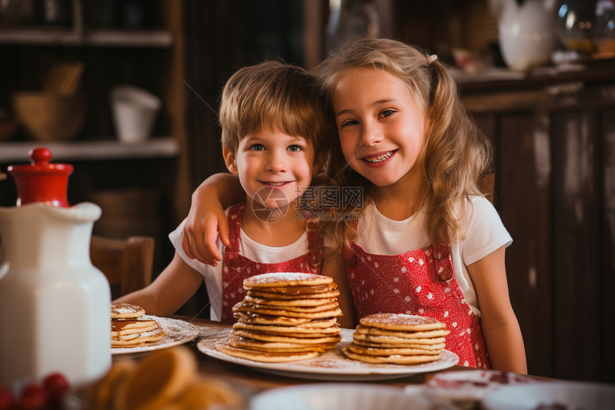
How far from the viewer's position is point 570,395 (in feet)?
2.24

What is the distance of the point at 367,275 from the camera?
1.37 metres

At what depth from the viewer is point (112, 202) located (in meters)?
3.02

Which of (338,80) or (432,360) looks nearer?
(432,360)

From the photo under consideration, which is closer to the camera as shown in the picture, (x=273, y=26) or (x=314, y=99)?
(x=314, y=99)

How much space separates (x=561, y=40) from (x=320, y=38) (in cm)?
121

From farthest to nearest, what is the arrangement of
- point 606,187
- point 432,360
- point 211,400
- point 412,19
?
point 412,19 → point 606,187 → point 432,360 → point 211,400

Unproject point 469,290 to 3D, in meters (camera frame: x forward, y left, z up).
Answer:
(1.33, -0.34, -0.18)

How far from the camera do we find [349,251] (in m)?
1.41

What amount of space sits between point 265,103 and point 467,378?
76 centimetres

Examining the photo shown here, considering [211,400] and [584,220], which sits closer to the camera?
[211,400]

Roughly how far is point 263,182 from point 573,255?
131 cm

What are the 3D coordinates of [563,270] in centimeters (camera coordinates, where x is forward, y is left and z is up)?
(221, -89, -23)

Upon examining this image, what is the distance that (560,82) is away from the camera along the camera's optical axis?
85.8 inches

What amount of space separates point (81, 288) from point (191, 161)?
260 centimetres

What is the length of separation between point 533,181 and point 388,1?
1.08 meters

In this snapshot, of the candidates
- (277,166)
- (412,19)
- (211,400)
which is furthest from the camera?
(412,19)

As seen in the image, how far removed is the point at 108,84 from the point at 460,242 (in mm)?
2604

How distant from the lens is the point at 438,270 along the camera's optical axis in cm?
131

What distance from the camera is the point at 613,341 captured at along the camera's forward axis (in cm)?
207

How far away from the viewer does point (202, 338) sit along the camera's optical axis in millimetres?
1070

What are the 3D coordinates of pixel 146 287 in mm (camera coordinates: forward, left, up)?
(1466, 370, -190)

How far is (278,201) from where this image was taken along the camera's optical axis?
4.59ft
